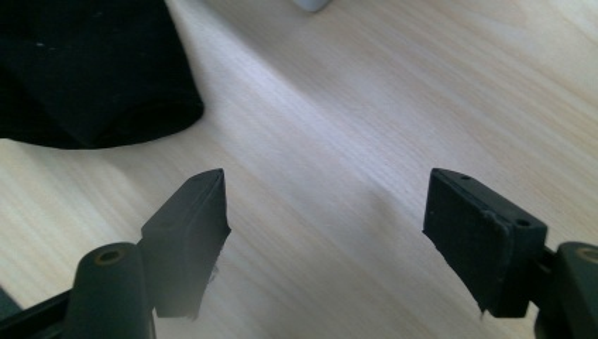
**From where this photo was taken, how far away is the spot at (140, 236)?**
The spot at (140, 236) sits 0.133m from the camera.

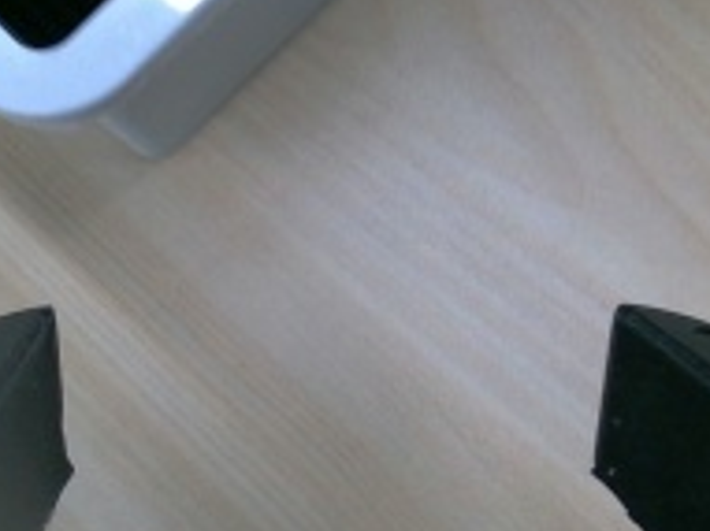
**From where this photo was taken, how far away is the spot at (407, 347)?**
The spot at (407, 347) sits 0.186m from the camera.

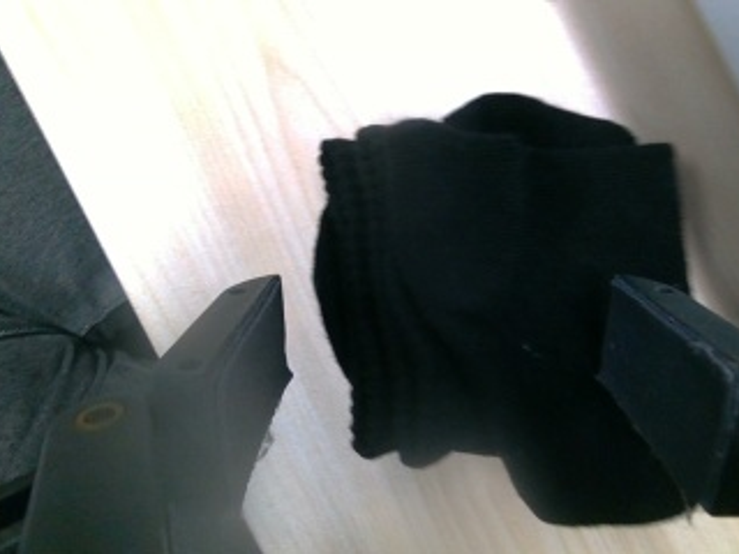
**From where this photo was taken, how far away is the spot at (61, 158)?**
The spot at (61, 158) sits 0.156m from the camera.

